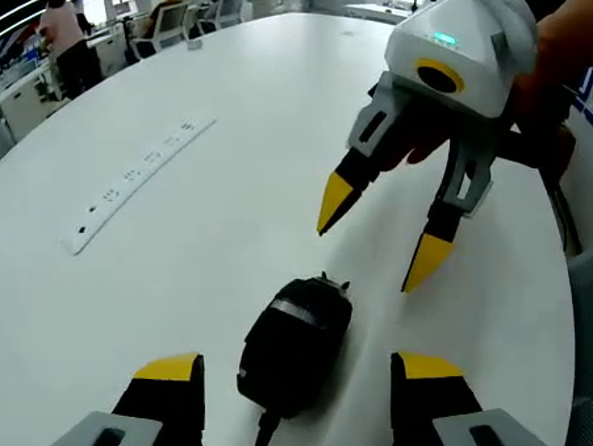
As far as I can tell, the case at (293, 340) is 12.7cm from the camera.
From where the picture was taken, the spot at pixel (332, 375) is about 18.7cm away.
The z-distance from the camera to the spot at pixel (99, 329) is 19.9cm.
The distance between the lens and the spot at pixel (292, 266) is 25.0cm.
From the camera's viewpoint, the farther of the spot at pixel (172, 69) and the spot at pixel (385, 297) is the spot at pixel (172, 69).
The distance from the spot at pixel (99, 329) to the case at (293, 340) is 20.1cm.
Along the camera's viewing axis, the spot at pixel (458, 82) is 11.0cm out.
